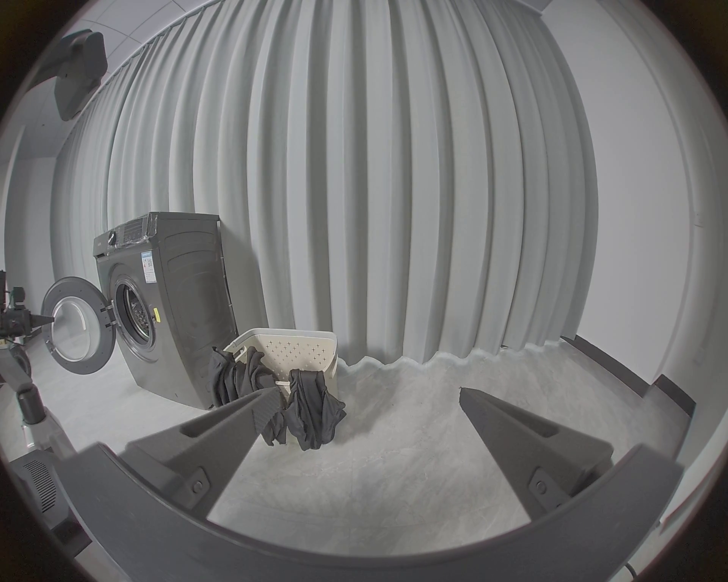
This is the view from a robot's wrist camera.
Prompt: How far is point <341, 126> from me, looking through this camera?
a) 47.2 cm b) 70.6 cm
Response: b

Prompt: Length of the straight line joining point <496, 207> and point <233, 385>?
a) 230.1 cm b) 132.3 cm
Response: b

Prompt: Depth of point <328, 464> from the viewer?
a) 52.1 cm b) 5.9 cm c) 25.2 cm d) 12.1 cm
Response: a

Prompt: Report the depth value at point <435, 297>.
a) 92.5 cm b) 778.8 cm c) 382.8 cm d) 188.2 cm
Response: a

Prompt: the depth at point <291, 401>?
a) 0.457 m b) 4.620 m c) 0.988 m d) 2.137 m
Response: a

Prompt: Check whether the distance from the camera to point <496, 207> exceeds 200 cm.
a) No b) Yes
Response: a

